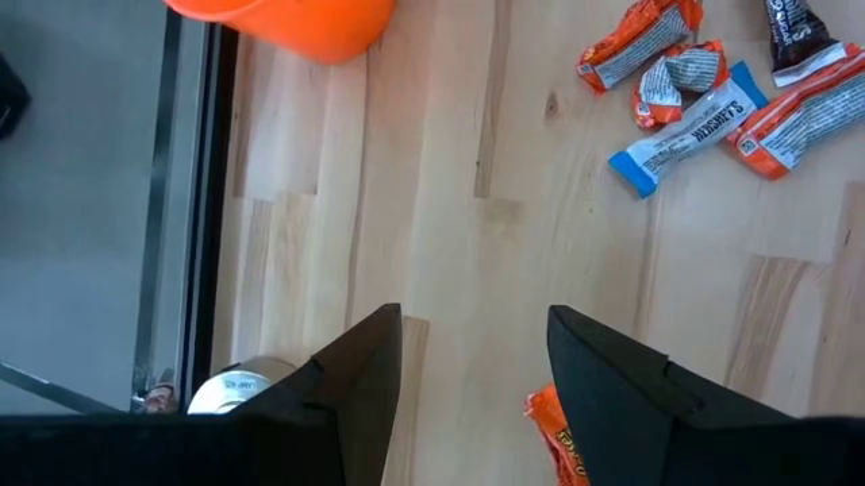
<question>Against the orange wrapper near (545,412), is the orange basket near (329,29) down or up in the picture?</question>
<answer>up</answer>
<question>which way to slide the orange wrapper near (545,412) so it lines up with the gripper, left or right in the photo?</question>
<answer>left</answer>
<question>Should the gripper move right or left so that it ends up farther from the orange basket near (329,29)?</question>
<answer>right</answer>
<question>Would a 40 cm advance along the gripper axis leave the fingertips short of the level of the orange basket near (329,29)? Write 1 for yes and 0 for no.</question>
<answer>0</answer>
